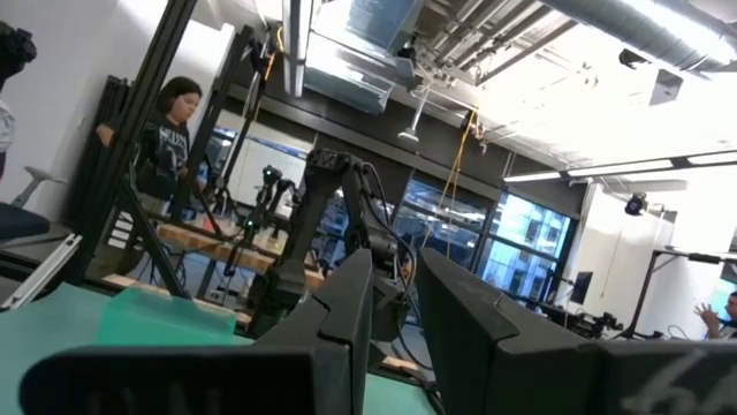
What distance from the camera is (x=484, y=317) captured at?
2.65 inches

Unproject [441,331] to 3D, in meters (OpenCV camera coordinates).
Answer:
(0.017, 0.029, 0.086)

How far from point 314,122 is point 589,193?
3.694 metres

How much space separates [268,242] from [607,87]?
10.785 feet

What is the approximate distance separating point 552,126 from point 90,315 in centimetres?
446.8

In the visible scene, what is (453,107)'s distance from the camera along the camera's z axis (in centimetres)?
469.8

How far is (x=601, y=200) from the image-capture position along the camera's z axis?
15.730 ft

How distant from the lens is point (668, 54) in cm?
214.2

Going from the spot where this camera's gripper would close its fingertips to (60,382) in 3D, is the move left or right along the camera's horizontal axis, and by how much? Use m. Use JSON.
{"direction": "left", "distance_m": 0.038}

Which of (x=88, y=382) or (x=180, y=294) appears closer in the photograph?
(x=88, y=382)

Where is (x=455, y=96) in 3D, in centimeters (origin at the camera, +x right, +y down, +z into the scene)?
(102.7, -123.0, 430.0)

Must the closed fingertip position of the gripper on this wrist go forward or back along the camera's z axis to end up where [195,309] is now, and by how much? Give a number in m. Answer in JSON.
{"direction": "forward", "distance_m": 0.544}

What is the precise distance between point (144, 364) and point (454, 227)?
192.78 inches

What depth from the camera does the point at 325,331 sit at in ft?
0.202

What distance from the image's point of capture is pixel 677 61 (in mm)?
2176

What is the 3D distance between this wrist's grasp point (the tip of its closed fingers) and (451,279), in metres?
0.027

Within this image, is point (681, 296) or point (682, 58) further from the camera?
point (681, 296)

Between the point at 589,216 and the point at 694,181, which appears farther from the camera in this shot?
the point at 589,216

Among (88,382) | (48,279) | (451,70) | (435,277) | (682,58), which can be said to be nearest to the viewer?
(88,382)

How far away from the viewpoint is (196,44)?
3.637 m

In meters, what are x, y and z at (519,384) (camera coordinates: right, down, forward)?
(0.022, 0.026, 0.054)

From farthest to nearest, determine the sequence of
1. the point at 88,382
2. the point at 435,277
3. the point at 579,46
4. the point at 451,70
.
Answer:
the point at 451,70 > the point at 579,46 > the point at 435,277 > the point at 88,382

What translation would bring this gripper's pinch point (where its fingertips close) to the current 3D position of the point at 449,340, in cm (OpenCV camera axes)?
(0.8, 1.1, -2.8)

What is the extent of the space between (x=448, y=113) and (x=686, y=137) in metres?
2.405

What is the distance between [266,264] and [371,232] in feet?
3.772

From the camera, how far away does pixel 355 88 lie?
4458mm

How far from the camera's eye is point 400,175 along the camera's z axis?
15.625 feet
